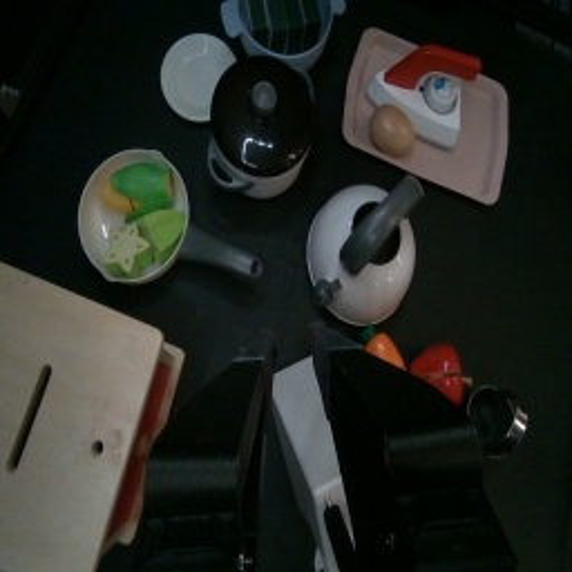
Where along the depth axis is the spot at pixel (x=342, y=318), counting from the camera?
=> Depth: 38.4 cm.
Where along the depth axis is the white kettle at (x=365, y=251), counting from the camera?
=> Depth: 30.1 cm.
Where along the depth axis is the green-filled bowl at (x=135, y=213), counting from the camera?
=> Depth: 37.2 cm.
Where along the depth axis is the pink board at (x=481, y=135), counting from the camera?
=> Depth: 46.0 cm.
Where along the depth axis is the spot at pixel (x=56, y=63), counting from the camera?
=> Depth: 42.1 cm.
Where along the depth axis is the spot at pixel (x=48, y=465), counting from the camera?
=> Depth: 20.2 cm.
